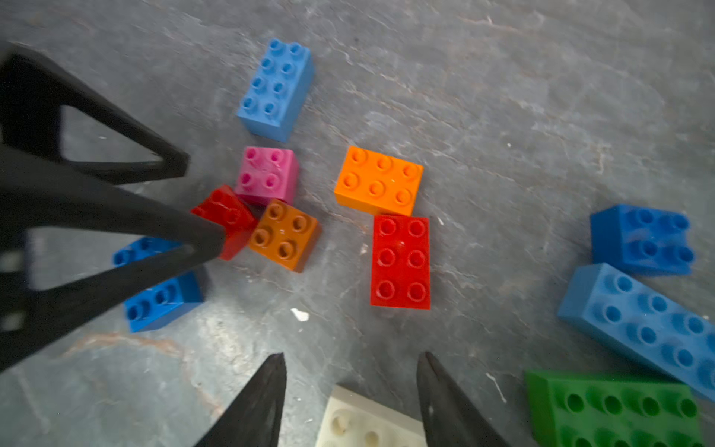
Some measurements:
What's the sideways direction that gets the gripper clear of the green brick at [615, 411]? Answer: left
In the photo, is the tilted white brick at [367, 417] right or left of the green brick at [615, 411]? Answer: left
